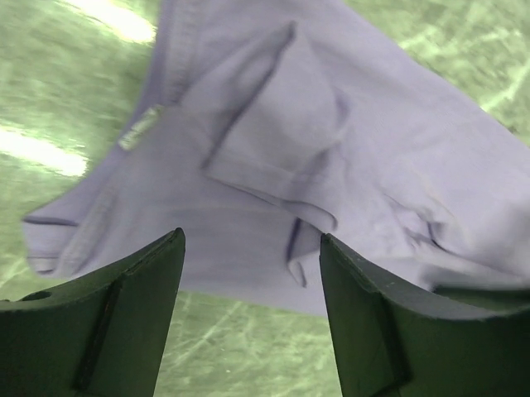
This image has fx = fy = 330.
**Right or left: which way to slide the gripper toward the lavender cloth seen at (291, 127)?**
right

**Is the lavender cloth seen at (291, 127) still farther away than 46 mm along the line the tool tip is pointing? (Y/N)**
Y

